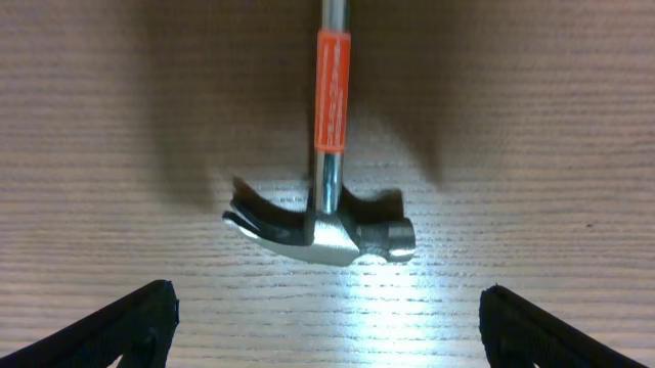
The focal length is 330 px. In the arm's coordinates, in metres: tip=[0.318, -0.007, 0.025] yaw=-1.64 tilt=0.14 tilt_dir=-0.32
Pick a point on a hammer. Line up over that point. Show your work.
Hammer: at (325, 235)
Spot straight below the gripper: (325, 259)
Gap right in the picture ≈ -0.001 m
Gap up in the picture ≈ 0.010 m
Picture right, in the arm's axes = (cos(yaw), sin(yaw)) = (cos(-1.64), sin(-1.64)) = (-0.069, -0.998)
Picture up, in the arm's axes = (-sin(yaw), cos(yaw)) = (0.998, -0.069)
Move = gap right · picture right + gap up · picture up = -0.001 · (-0.069, -0.998) + 0.010 · (0.998, -0.069) = (0.010, 0.000) m
Goal = tip + move = (0.318, -0.007) + (0.010, 0.000) = (0.328, -0.007) m
Length of the move = √(0.010² + 0.000²) = 0.010 m
Lined up before moving (within 0.02 m)? 0.010 < 0.02, so yes
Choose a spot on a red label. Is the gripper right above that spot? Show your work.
Red label: at (333, 67)
Spot straight below the gripper: (325, 259)
Gap right in the picture ≈ 0.002 m
Gap up in the picture ≈ 0.063 m
Picture right, in the arm's axes = (cos(yaw), sin(yaw)) = (cos(-1.64), sin(-1.64)) = (-0.069, -0.998)
Picture up, in the arm's axes = (-sin(yaw), cos(yaw)) = (0.998, -0.069)
Move = gap right · picture right + gap up · picture up = 0.002 · (-0.069, -0.998) + 0.063 · (0.998, -0.069) = (0.063, -0.006) m
Goal = tip + move = (0.318, -0.007) + (0.063, -0.006) = (0.381, -0.013) m
Length of the move = √(0.063² + (-0.006)²) = 0.063 m
Lined up (within 0.02 m)? 0.063 ≥ 0.02, so no
